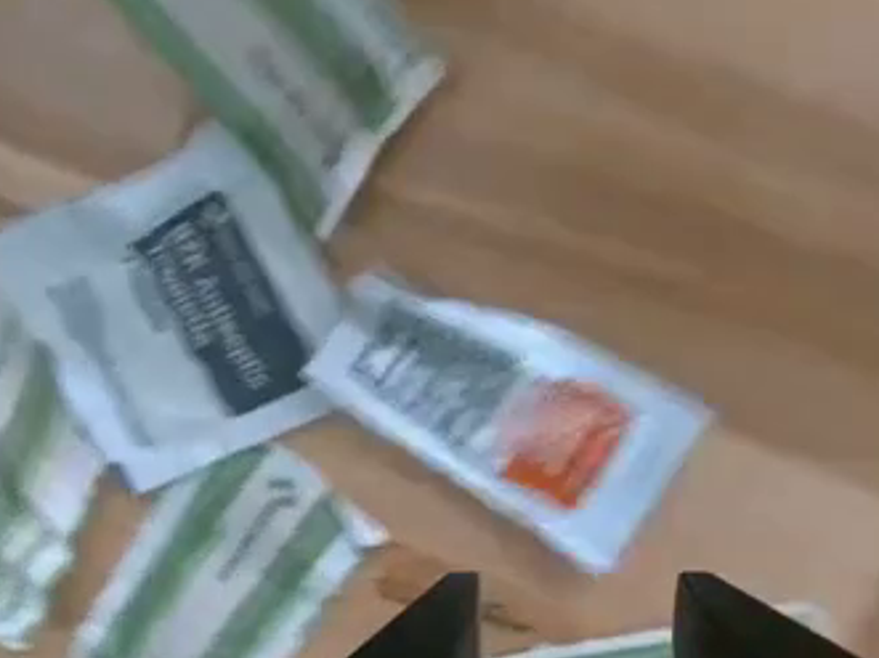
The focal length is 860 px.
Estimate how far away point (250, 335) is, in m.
0.15
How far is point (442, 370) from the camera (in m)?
0.15
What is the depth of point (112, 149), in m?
0.15
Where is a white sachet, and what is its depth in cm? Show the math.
Pixel: (163, 282)
Endpoints: (112, 186), (243, 448)
Apparent size = √((243 − 112)² + (448 − 186)²) = 293 px
True size ≈ 5.1 cm
Distance from the camera = focal length × true size / apparent size = 860 × 5.1 / 293 = 15.0 cm
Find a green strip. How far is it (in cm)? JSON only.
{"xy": [192, 539], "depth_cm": 16.9}
